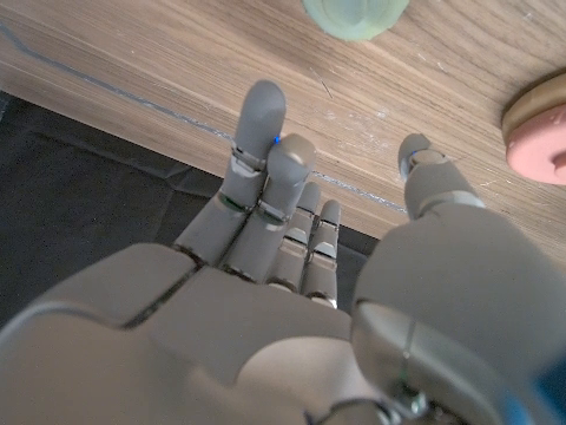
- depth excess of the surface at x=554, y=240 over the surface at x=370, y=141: 6.2cm
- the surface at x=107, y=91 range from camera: 41.6cm
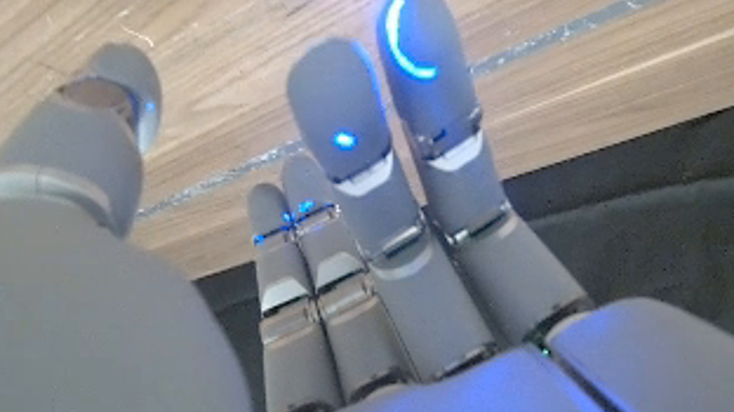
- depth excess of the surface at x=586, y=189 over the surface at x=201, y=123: 18.8cm
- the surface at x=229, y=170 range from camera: 46.8cm
